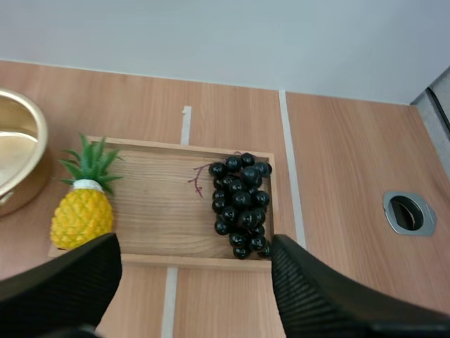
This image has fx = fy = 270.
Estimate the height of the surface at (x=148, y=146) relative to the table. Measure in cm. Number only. 2.2
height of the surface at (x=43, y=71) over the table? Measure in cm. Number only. 0.0
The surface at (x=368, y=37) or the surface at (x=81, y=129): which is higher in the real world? surface at (x=368, y=37)
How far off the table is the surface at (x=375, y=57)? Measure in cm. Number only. 8.9
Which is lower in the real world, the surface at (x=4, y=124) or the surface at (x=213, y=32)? surface at (x=4, y=124)
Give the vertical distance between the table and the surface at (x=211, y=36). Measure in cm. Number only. 9.0
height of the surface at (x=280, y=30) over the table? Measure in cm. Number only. 11.2
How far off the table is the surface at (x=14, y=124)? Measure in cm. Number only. 3.1
